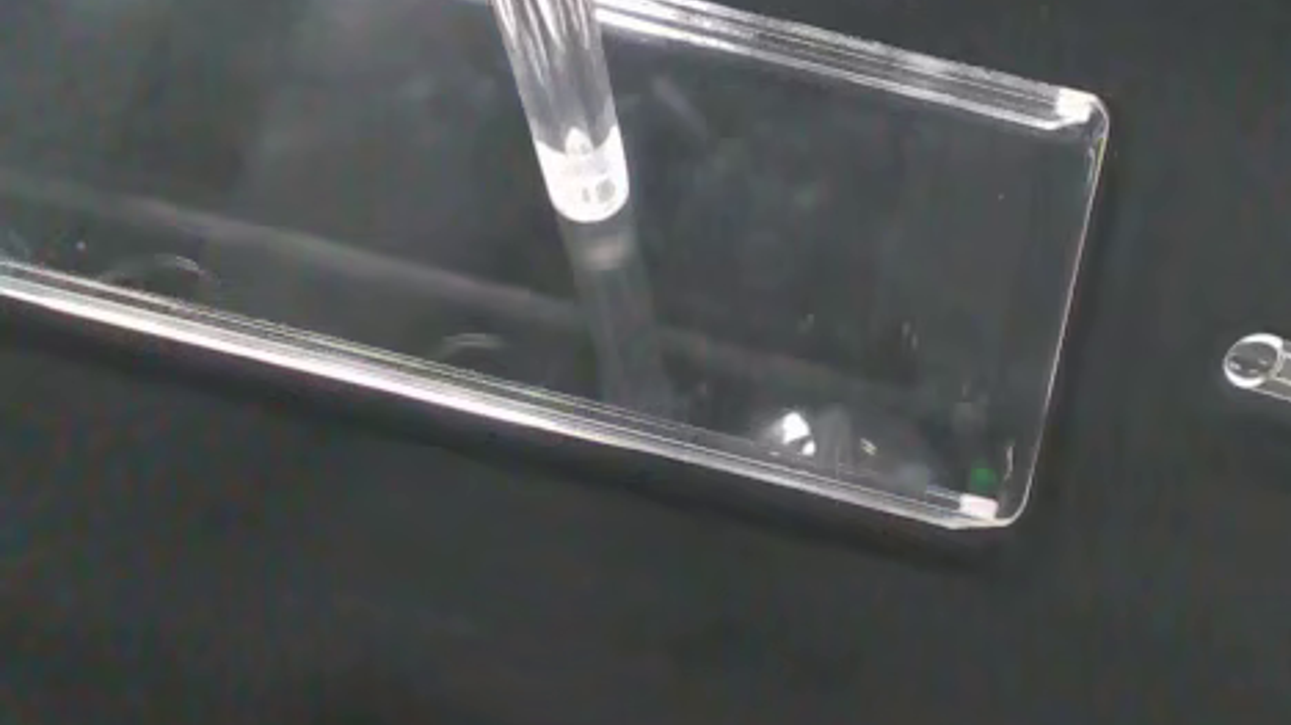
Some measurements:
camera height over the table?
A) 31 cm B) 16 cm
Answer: A
